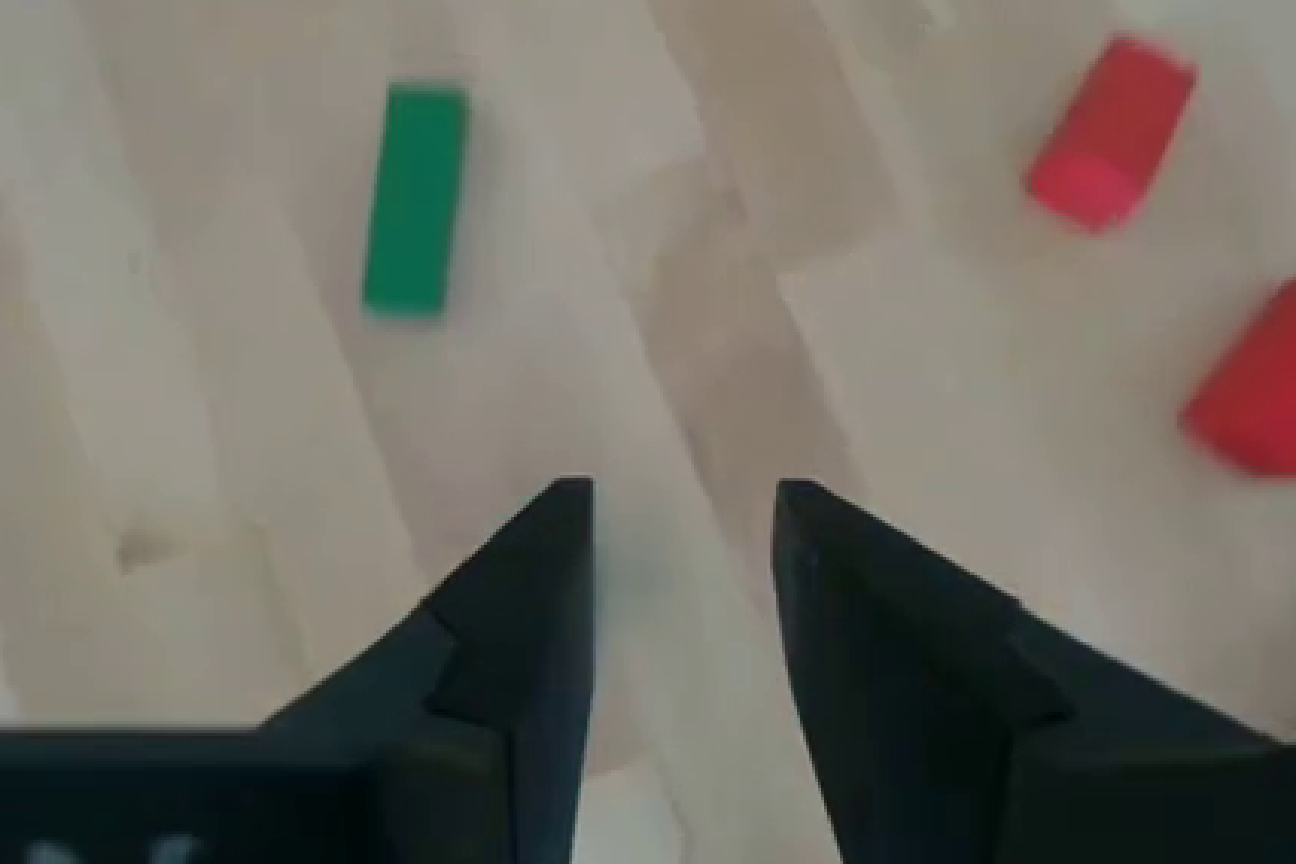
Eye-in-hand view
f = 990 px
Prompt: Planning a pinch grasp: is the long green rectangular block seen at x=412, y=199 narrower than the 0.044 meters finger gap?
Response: Yep.

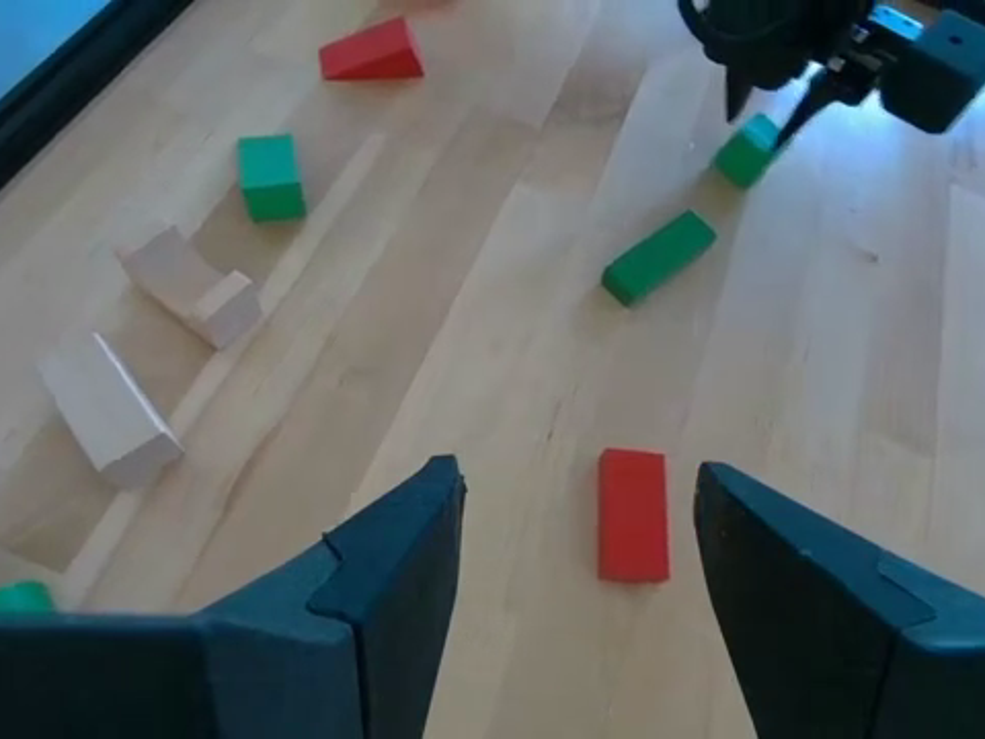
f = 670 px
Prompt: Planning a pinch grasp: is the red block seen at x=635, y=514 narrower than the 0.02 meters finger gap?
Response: Nope.

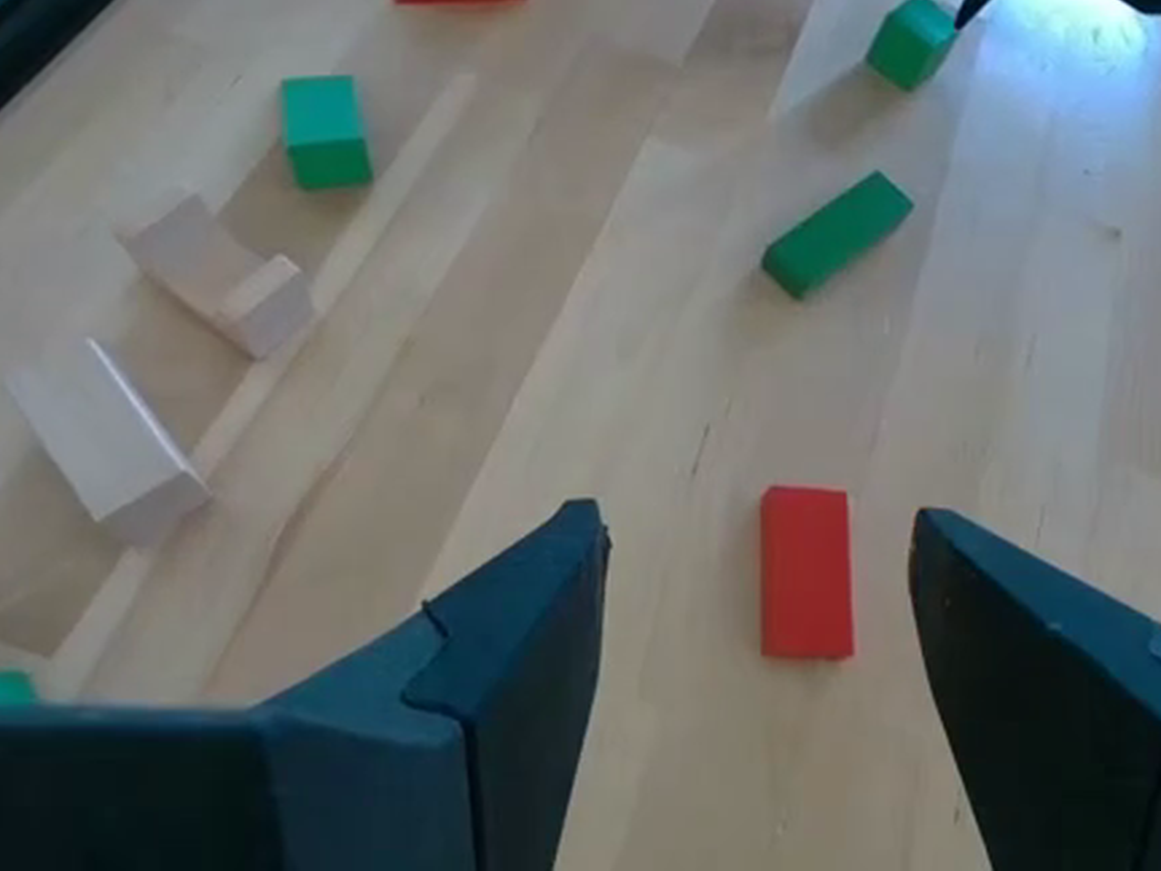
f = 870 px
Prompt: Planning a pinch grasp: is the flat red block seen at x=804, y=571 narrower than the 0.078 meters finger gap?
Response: Yep.

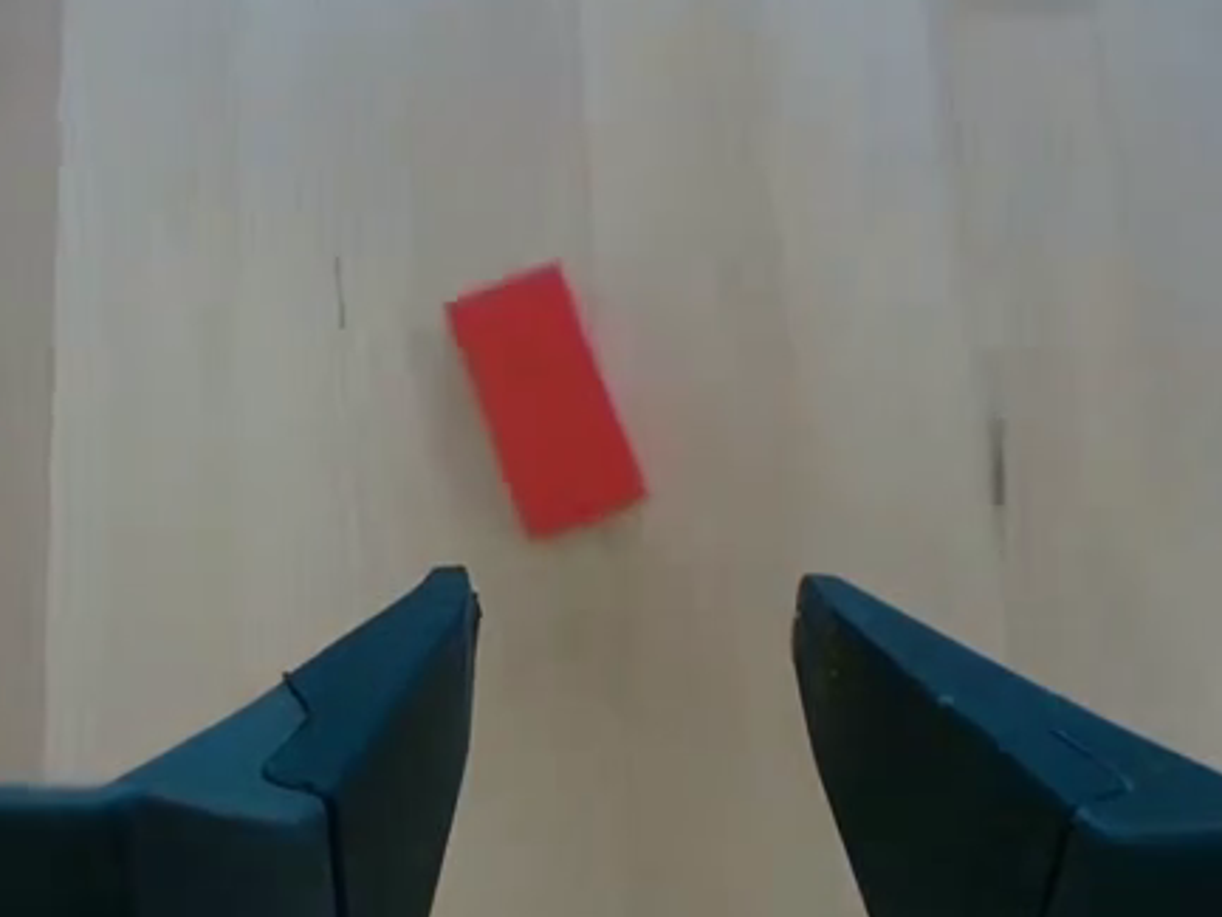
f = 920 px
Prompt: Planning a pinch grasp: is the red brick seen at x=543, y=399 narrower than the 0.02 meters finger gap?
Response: Nope.

